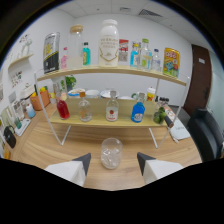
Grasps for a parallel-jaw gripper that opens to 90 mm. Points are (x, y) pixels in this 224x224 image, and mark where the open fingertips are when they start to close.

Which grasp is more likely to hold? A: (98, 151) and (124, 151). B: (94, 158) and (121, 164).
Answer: A

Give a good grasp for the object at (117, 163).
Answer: [[98, 149], [125, 151]]

